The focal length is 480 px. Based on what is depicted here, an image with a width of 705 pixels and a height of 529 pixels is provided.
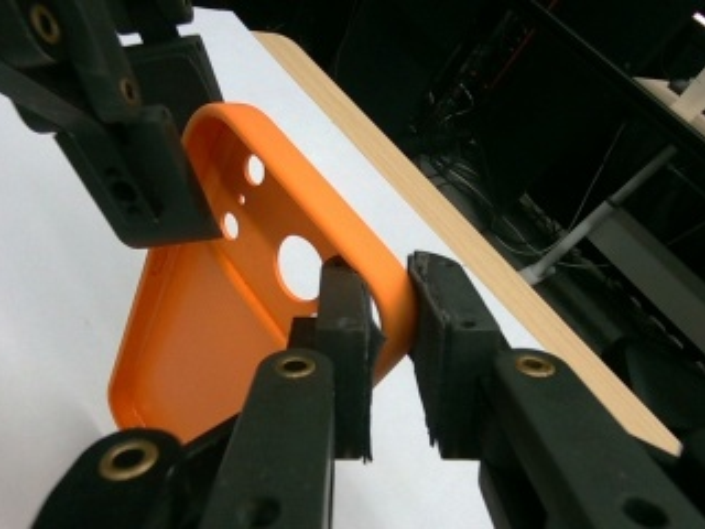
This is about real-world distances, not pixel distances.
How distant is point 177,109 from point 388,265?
0.09 metres

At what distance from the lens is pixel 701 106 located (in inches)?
41.46

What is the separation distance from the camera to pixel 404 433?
288 mm

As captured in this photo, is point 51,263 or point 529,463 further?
point 51,263

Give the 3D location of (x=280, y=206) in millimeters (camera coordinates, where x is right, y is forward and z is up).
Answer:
(-15, 101, 12)

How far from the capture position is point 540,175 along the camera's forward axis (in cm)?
160.3

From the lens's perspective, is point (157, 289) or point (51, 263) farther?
point (51, 263)

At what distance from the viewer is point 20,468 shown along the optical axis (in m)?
0.19

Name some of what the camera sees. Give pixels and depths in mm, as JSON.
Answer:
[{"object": "orange case", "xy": [212, 331], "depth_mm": 144}]

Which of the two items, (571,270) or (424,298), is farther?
(571,270)

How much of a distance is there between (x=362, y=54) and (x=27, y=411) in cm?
155.3

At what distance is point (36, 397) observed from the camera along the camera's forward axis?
0.21 metres

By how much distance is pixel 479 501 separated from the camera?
281 mm

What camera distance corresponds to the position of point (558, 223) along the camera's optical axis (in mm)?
1886

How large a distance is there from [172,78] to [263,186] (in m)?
0.05

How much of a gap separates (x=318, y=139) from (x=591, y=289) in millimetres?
1746

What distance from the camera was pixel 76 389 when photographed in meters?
0.22

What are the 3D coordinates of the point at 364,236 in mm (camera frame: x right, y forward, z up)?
(2, 90, 5)
